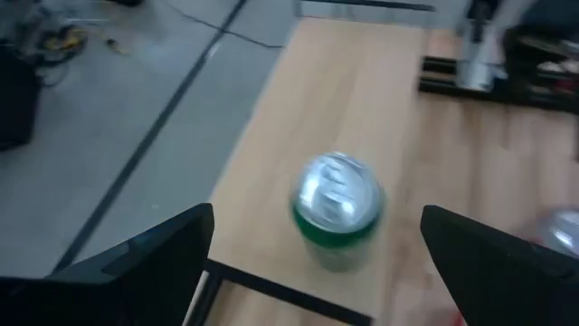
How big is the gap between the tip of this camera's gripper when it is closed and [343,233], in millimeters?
71

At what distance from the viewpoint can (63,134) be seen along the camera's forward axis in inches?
71.78

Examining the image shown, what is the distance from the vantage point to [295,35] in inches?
17.73

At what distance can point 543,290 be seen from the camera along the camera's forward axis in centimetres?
6.1

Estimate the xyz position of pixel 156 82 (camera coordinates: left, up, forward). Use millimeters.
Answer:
(891, 546, 1921)

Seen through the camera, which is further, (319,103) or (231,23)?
(231,23)

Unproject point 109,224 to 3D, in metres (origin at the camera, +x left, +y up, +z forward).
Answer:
(0.930, -0.298, 1.483)

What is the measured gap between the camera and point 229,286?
0.427m

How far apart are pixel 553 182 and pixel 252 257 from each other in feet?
1.491

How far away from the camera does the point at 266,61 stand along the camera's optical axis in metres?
1.874

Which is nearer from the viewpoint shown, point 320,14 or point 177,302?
point 177,302

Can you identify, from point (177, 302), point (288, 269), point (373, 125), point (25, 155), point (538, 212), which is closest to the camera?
point (177, 302)

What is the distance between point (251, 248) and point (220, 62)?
6.069 feet

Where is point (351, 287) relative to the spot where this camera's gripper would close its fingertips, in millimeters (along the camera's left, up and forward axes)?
(-45, -93, 161)

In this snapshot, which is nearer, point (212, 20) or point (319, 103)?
point (319, 103)

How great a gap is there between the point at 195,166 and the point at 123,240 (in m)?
0.501

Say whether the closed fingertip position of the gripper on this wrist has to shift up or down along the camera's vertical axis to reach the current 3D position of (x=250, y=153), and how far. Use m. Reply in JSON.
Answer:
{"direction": "up", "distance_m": 0.034}

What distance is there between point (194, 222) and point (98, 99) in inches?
89.54

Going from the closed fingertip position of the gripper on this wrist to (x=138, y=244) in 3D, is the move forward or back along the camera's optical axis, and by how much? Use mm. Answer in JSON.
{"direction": "back", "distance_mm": 38}

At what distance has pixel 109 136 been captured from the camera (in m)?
1.763

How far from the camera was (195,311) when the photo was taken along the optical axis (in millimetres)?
408

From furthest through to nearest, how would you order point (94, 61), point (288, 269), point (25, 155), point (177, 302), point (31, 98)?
point (94, 61), point (31, 98), point (25, 155), point (288, 269), point (177, 302)

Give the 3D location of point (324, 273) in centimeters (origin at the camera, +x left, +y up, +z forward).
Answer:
(-3.1, -10.2, 27.9)

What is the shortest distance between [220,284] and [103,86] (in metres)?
2.077

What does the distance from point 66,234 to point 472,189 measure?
1.803m

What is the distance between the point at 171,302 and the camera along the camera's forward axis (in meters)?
0.077

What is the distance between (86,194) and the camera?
5.206 feet
